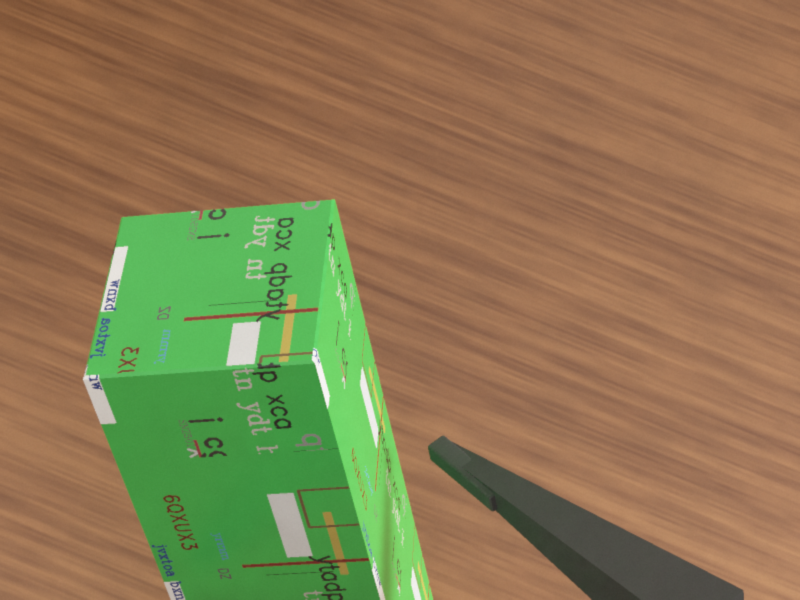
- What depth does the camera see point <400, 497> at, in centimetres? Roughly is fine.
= 68
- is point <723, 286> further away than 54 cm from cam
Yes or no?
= Yes.
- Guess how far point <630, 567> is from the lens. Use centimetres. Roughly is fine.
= 59
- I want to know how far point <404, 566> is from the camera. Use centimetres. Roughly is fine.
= 67
